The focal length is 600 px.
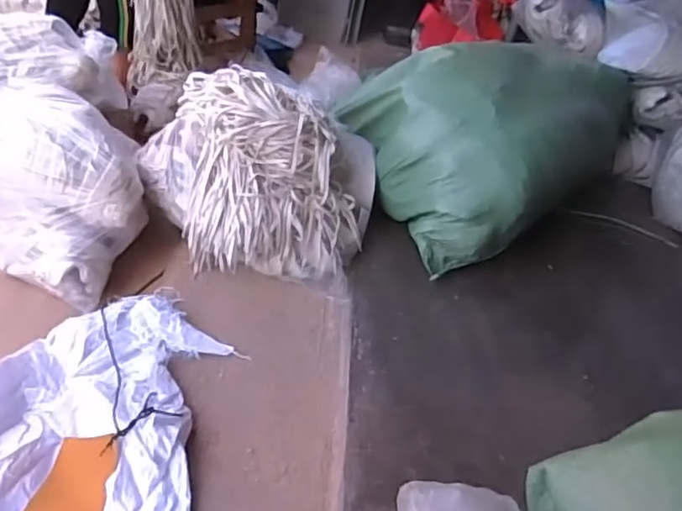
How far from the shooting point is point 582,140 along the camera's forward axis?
1.588m

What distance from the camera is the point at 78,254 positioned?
3.991ft

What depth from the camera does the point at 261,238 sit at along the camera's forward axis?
1320mm

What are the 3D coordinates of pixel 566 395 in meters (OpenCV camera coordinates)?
(0.493, 0.306, 1.317)

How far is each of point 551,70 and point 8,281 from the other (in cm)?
144.6

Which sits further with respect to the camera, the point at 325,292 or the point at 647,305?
the point at 647,305

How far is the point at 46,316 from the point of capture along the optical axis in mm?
1315

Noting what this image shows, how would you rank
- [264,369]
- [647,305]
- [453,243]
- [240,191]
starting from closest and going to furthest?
[264,369] < [240,191] < [453,243] < [647,305]

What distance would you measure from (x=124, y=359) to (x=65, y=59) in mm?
805

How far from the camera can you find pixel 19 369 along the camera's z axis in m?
1.066

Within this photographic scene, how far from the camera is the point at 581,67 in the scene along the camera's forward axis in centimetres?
175.8

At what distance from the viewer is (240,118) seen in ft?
4.350

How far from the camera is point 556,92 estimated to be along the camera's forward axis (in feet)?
5.096

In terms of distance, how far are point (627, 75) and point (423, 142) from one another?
3.237ft

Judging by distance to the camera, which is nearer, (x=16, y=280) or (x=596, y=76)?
(x=16, y=280)

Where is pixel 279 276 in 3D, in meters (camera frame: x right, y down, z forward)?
(-0.141, 0.049, 1.379)

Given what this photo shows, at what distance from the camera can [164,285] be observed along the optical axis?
1337 millimetres

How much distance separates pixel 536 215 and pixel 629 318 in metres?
0.370

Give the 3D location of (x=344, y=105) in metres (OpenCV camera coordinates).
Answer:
(0.011, -0.424, 1.705)

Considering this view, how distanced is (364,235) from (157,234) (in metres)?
0.501

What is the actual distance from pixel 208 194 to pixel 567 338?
2.943 ft

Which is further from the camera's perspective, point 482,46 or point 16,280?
point 482,46

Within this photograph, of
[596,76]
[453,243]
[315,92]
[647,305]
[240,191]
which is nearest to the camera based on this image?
[240,191]
